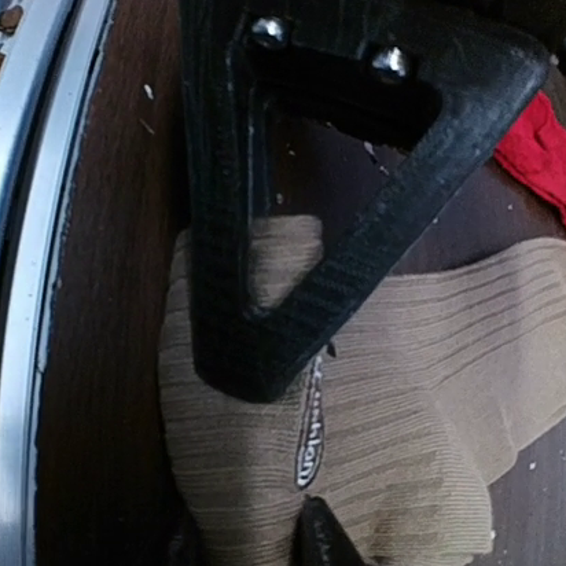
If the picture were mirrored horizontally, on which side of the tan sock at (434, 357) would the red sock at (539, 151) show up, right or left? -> left
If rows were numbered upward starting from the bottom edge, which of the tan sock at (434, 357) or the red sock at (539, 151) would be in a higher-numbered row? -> the red sock
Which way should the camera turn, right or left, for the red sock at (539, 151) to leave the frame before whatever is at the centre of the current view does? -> left
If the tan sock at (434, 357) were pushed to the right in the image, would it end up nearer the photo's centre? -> no
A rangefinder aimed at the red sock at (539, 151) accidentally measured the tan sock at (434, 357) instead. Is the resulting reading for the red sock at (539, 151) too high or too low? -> too low
